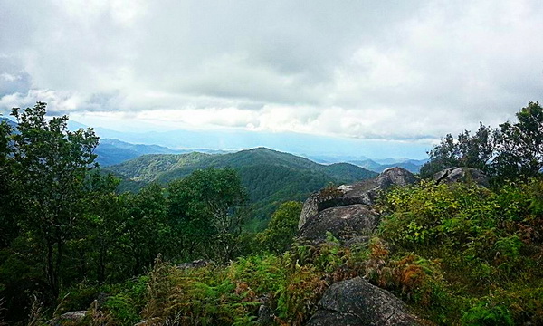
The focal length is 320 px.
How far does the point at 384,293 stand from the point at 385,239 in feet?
12.0

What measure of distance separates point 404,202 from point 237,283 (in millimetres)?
5703

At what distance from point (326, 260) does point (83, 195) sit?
14.5 meters

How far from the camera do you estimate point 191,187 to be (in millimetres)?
31047

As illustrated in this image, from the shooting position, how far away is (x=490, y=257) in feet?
23.4

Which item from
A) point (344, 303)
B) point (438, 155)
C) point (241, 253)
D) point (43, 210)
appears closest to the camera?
point (344, 303)

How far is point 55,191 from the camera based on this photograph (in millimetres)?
14938

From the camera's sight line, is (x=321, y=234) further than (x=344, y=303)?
Yes

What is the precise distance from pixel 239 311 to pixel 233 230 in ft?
122

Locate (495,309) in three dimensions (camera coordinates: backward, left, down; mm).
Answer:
(-4684, -3302, 2154)

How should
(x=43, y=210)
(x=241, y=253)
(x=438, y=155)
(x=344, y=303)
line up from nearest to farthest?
(x=344, y=303) < (x=43, y=210) < (x=241, y=253) < (x=438, y=155)

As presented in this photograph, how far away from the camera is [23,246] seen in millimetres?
23109

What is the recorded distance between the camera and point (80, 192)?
16438mm

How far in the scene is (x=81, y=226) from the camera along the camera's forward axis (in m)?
19.8

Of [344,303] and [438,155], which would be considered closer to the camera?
[344,303]

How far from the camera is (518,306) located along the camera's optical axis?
15.2ft

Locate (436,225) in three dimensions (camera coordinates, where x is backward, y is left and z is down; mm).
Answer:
(-8867, -4609, 1755)

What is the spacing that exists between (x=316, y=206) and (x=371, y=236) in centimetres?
986

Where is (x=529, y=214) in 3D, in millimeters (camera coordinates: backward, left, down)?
(-7875, -6404, 1267)

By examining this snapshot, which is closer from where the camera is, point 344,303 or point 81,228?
point 344,303

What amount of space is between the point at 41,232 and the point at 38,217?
184 cm

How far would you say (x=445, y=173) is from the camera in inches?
682

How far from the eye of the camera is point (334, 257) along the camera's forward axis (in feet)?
23.1
